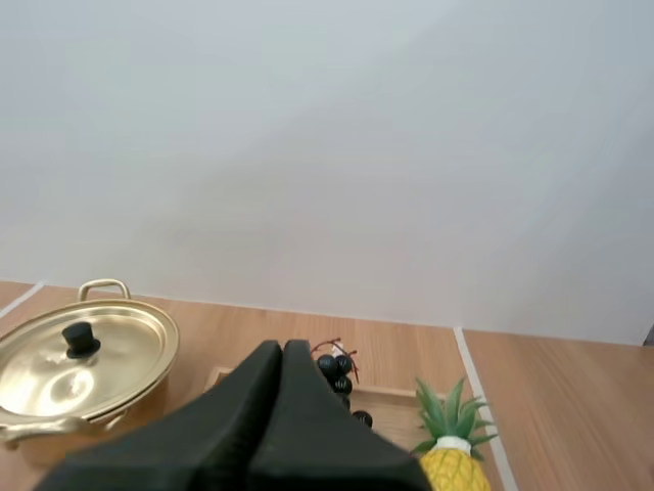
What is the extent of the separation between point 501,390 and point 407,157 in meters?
0.290

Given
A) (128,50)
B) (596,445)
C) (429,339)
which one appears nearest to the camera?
(596,445)

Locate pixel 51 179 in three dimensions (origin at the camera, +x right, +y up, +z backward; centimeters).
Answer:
(-36.3, 9.1, -51.2)

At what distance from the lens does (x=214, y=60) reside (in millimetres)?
424

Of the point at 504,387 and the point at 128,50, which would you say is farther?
the point at 504,387

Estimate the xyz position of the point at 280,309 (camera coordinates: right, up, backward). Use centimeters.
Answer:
(-7.0, -8.6, -57.1)

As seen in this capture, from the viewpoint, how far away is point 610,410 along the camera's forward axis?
43.4 cm

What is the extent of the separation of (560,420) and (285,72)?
18.71 inches

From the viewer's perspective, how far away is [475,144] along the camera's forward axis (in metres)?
0.443

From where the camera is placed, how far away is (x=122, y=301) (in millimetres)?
437

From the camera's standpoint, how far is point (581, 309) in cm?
52.7

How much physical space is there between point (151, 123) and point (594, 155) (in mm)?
507

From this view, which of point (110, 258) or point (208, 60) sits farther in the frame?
point (110, 258)

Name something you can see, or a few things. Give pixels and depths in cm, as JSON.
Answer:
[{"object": "small pineapple", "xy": [450, 465], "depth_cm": 29.3}]

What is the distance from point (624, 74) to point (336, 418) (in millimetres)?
491

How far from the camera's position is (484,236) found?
49.5cm

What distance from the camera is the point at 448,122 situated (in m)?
0.434

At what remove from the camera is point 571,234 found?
48.2 centimetres
